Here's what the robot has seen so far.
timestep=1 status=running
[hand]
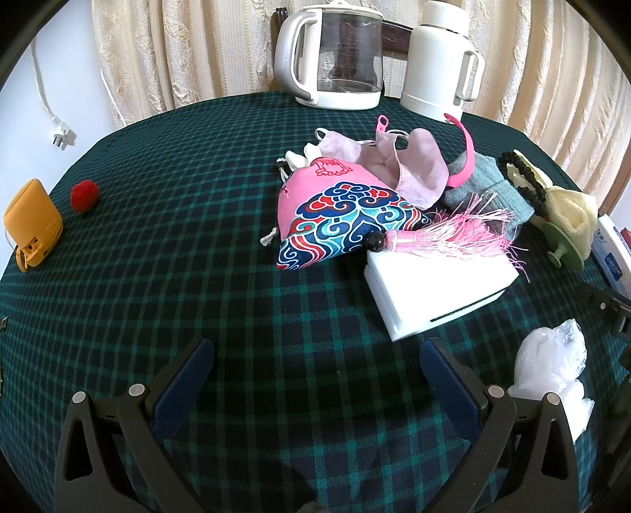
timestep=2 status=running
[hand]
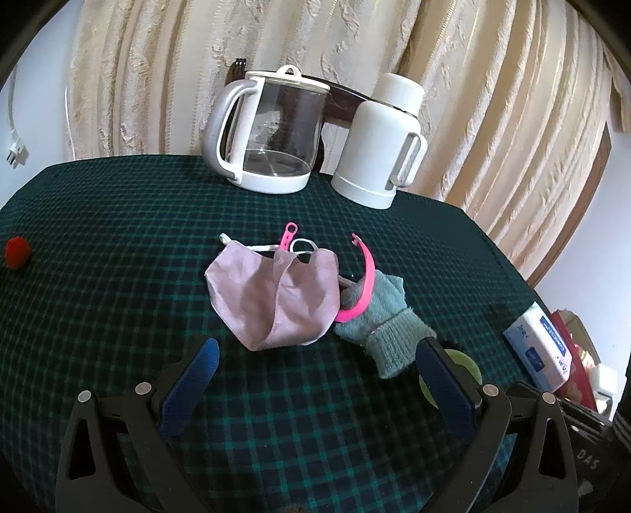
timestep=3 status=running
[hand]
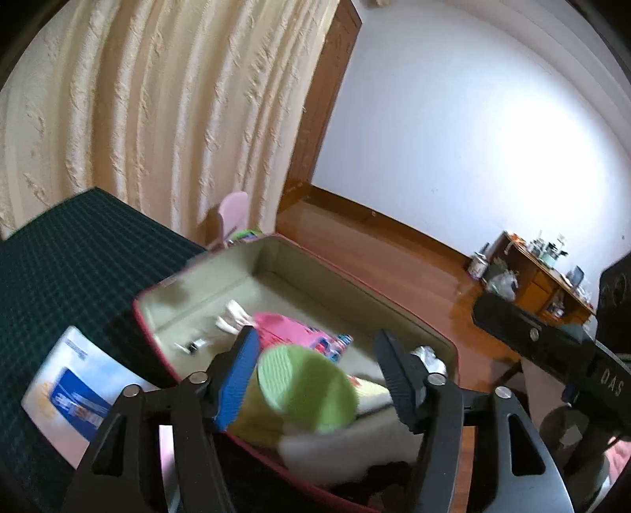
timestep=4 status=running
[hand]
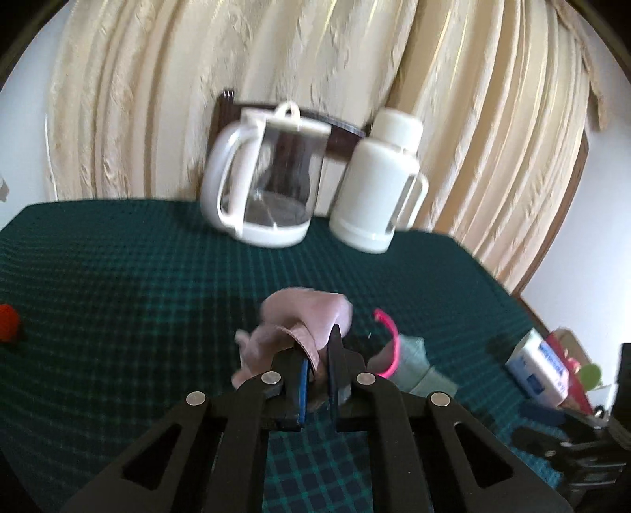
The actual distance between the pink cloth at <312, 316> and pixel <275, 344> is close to 1.0 inches.
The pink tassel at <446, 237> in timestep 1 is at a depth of 4.4 inches.
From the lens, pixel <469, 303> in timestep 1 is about 4.2 inches away.
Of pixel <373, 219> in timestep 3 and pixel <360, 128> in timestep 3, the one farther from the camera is pixel <373, 219> in timestep 3.
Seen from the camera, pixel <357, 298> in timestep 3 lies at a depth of 10.0 inches.
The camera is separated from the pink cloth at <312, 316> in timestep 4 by 4.8 inches.
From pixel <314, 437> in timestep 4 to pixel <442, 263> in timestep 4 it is 17.9 inches.
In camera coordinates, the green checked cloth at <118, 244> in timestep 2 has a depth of 7.9 inches.
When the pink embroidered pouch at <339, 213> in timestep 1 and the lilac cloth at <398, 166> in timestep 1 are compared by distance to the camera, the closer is the pink embroidered pouch.
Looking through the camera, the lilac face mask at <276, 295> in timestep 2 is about 6.6 inches away.
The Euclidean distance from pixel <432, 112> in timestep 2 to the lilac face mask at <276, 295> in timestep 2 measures 29.1 inches.
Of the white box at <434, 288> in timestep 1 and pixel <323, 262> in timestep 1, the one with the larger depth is pixel <323, 262> in timestep 1.
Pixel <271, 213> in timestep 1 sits 6.7 inches from the camera.
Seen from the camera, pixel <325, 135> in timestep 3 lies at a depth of 86.9 inches.
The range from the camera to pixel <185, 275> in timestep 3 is 7.6 inches.
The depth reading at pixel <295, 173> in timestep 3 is 80.6 inches.
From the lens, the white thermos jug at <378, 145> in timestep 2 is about 13.9 inches away.
